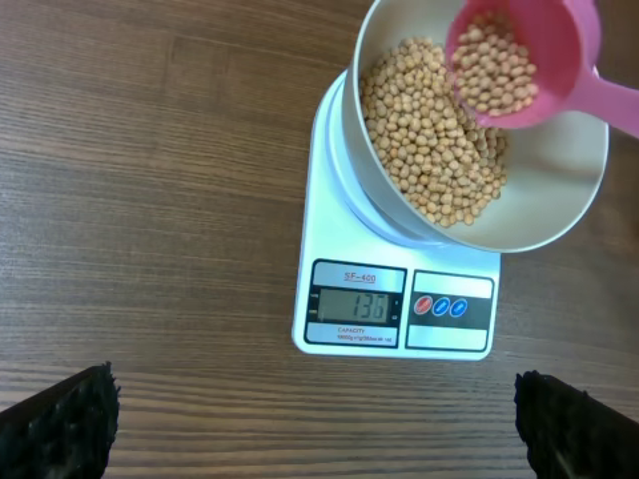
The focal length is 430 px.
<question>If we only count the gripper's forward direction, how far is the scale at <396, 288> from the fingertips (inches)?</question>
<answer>Still 7.1 in.</answer>
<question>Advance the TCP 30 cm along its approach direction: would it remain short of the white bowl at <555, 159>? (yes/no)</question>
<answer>No</answer>
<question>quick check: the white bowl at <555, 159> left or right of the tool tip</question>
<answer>My answer: right.</answer>
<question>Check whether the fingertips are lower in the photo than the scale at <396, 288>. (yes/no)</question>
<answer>Yes.</answer>
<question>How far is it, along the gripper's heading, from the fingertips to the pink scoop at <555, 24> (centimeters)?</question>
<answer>The pink scoop at <555, 24> is 15.1 cm ahead.</answer>
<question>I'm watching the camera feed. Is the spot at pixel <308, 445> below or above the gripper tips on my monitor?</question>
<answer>In the image, the spot at pixel <308, 445> is below the gripper tips.</answer>
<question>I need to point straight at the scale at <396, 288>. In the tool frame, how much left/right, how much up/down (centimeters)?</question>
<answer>The gripper should go 4.6 cm right and 8.8 cm down.</answer>
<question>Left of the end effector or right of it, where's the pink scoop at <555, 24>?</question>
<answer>Hmm, right.</answer>
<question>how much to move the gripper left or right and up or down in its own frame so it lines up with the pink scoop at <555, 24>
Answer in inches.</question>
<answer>It's 4.1 in right and 2.9 in up.</answer>
